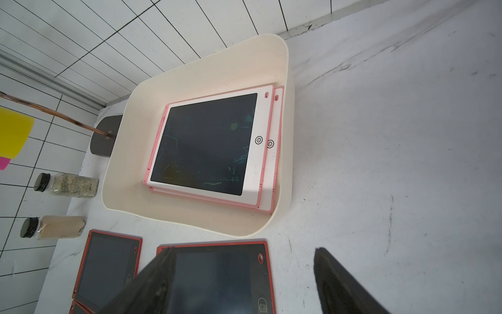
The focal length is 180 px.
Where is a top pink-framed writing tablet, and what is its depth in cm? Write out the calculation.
Location: (208, 156)
Endpoints: (200, 197), (215, 95)
Size in the image = √((215 − 200)² + (197 − 95)²) = 103 px
True size ≈ 18.8 cm
Depth = focal length × true size / size in the image = 180 × 18.8 / 103 = 32.9 cm
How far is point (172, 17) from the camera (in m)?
0.348
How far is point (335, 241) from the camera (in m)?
0.206
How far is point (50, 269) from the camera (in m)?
0.510
